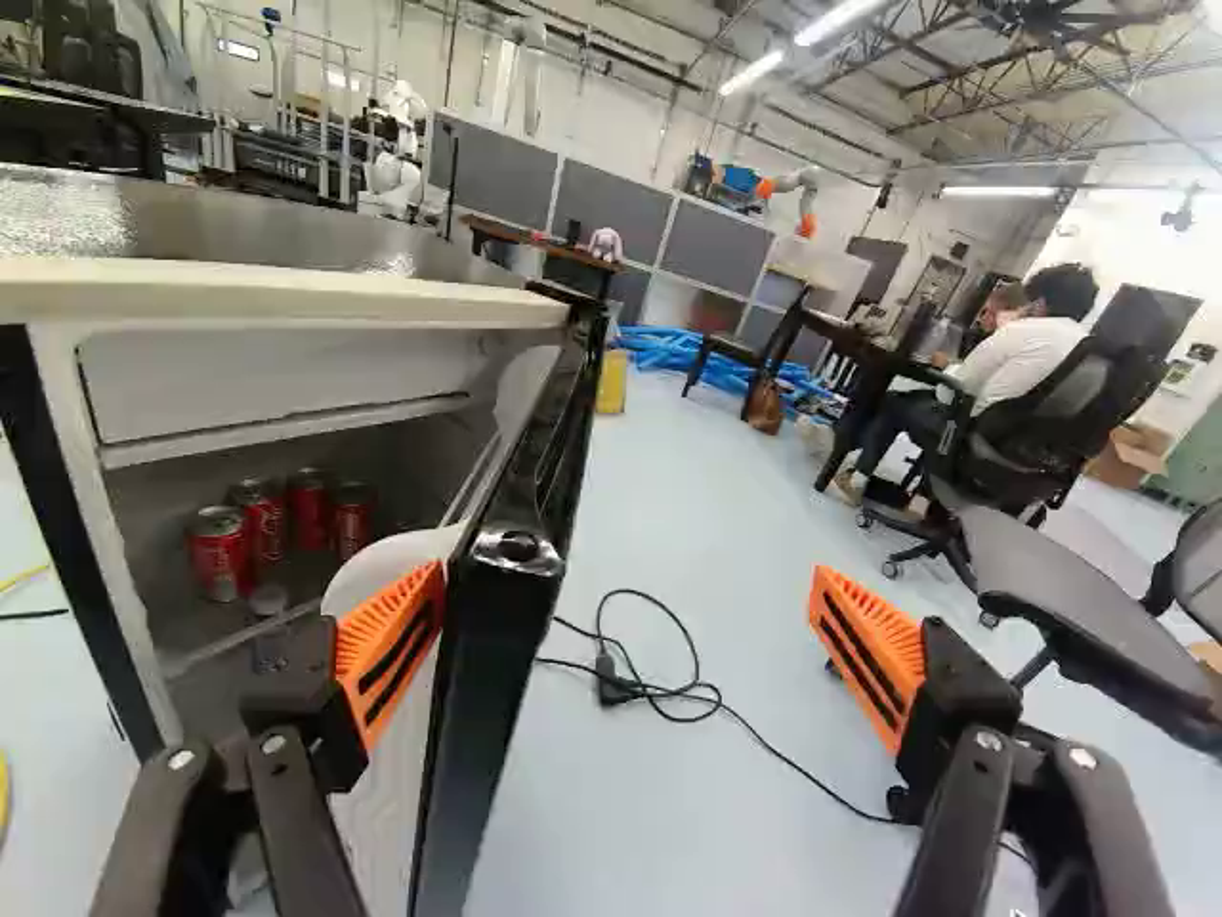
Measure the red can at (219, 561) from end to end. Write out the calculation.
True size ≈ 11.3 cm
Edges: (215, 506), (223, 601)
Apparent size = √((223 − 215)² + (601 − 506)²) = 95 px
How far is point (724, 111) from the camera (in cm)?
644.6
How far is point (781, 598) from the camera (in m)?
1.559
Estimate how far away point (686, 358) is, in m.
3.698
